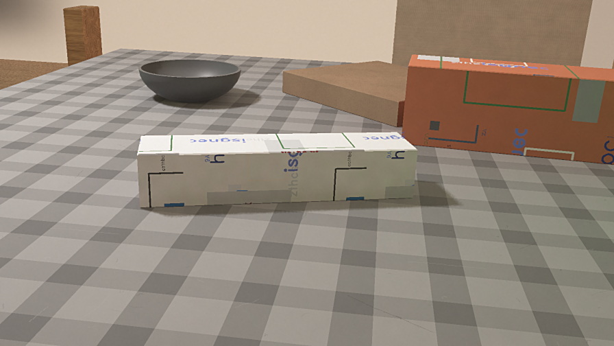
| measured depth of the bowl near 190,85 | 66.1 cm |
| closer: the box near 273,168 or the surface at 572,158 | the box near 273,168 |
| camera range to the surface at 175,189 | 41.3 cm |
| camera depth of the surface at 86,244 | 36.1 cm |
| the surface at 400,106 z-depth | 62.8 cm |
